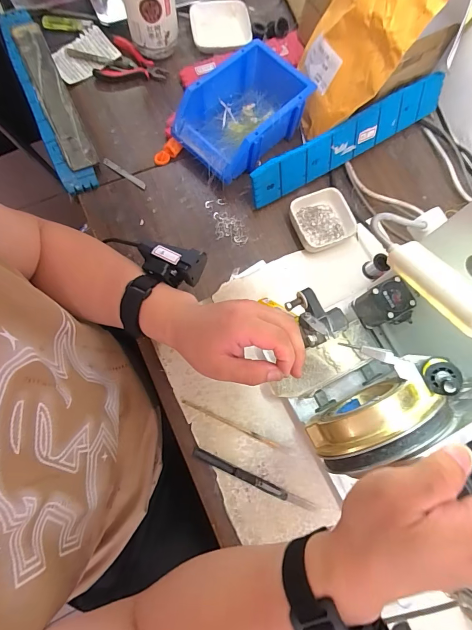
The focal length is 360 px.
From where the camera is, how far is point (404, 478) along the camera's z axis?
21.9 cm

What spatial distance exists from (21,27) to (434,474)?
0.800 meters

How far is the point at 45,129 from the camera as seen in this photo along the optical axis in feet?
1.777

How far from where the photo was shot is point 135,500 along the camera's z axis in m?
0.473

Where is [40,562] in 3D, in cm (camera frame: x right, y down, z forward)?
(-16.6, 21.0, 30.2)

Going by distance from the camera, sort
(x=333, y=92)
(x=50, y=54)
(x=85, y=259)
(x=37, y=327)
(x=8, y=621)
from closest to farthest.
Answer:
1. (x=8, y=621)
2. (x=37, y=327)
3. (x=85, y=259)
4. (x=333, y=92)
5. (x=50, y=54)

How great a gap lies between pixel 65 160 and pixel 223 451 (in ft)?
1.548

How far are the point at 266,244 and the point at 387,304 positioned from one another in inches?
8.06

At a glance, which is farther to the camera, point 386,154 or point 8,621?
point 386,154

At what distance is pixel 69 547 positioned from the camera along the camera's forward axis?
0.358 metres

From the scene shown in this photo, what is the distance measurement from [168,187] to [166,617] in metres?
0.513

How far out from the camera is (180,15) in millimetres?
635

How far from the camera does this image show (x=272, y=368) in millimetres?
338

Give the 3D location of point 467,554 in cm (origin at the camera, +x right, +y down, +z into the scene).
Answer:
(13.3, 13.7, 20.3)

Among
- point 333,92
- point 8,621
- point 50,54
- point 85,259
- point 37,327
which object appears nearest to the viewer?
point 8,621

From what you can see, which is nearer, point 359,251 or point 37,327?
point 37,327

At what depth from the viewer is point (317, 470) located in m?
0.457

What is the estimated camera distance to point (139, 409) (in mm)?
486

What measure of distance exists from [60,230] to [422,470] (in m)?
0.422

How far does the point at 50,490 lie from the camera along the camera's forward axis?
320 mm

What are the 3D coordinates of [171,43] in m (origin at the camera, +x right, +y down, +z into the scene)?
(-0.105, -0.445, 0.587)

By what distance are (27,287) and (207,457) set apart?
285 mm

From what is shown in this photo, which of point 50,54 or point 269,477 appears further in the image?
point 50,54
